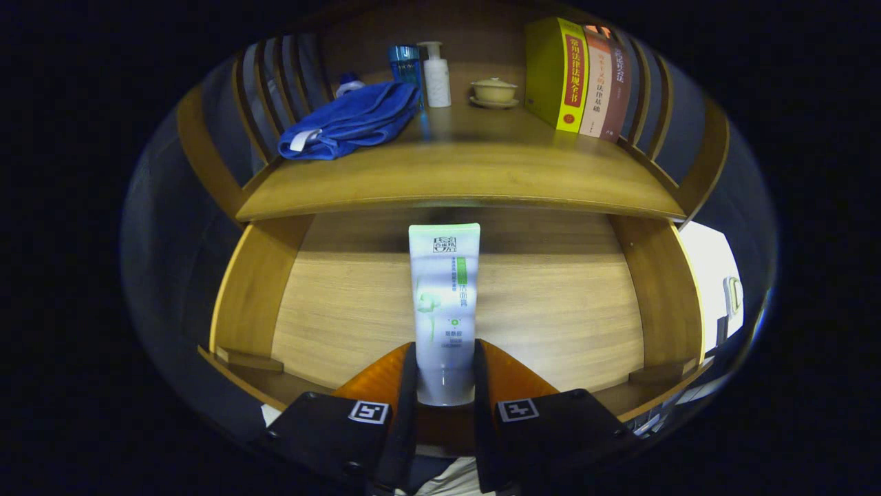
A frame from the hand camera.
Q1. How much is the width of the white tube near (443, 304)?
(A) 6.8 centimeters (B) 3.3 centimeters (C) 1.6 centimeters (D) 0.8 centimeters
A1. B

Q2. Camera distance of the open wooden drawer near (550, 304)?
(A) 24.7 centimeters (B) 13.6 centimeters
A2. A

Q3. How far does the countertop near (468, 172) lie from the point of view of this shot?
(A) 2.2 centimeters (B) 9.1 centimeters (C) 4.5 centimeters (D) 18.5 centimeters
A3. D

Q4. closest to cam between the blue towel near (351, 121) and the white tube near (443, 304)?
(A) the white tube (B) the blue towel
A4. A

